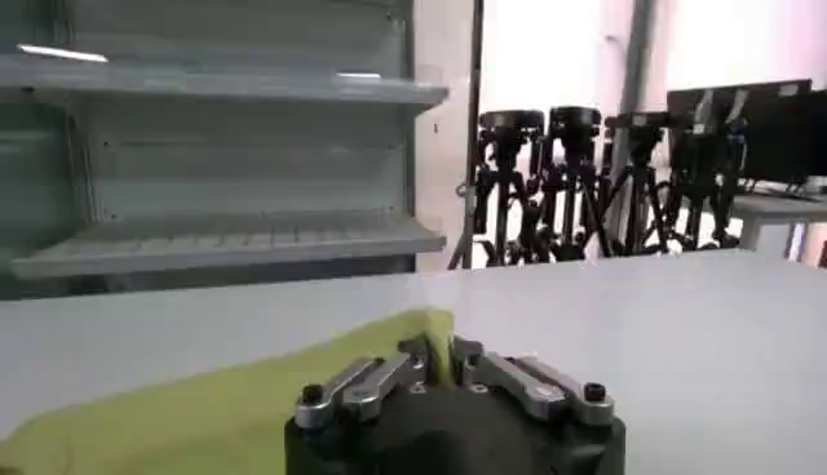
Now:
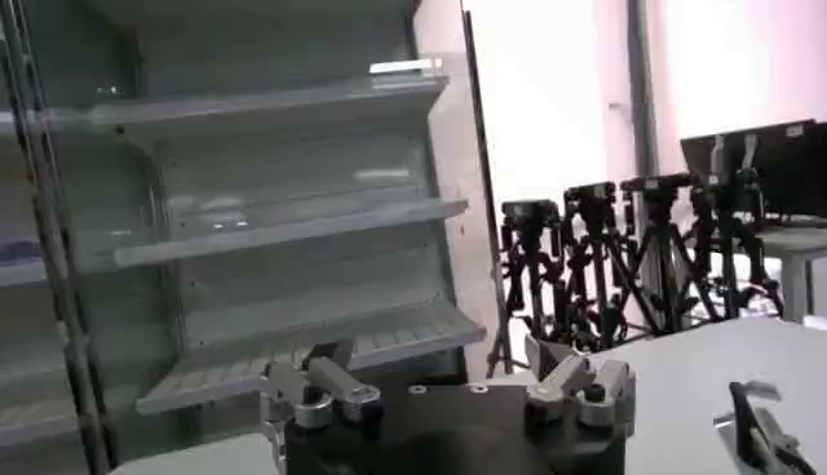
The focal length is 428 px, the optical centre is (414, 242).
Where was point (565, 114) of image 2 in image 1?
[561, 36]
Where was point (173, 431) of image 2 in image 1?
hidden
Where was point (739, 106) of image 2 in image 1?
[732, 66]
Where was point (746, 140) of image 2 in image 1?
[736, 95]
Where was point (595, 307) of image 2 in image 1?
[558, 241]
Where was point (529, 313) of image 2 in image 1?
[490, 237]
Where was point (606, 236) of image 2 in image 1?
[583, 168]
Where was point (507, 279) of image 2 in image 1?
[474, 195]
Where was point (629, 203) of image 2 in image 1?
[610, 141]
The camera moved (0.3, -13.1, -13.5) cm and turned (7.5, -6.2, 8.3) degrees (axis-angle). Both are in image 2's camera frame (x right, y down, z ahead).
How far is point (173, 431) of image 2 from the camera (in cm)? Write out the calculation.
In image 1: hidden, so can't triangulate
Depth by eye ≈ 132.3 cm
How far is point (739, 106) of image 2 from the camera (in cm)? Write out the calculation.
In image 1: (732, 66)
Lens distortion: small
Without the rotation = (732, 66) rotated by (-7.5, 6.2, -8.3) degrees = (763, 68)
Parallax in y = 68 - 106 = -38 px
Pixels from centre = 68 - 242 = -174 px
Depth = (focal length · move down - pixels from centre · move ahead) / parallax = (428 · (-13.1) - (-174) · (-13.5)) / (-38) = (-5606.8 - 2349) / (-38) = -7955.8 / (-38) = 209.4 cm
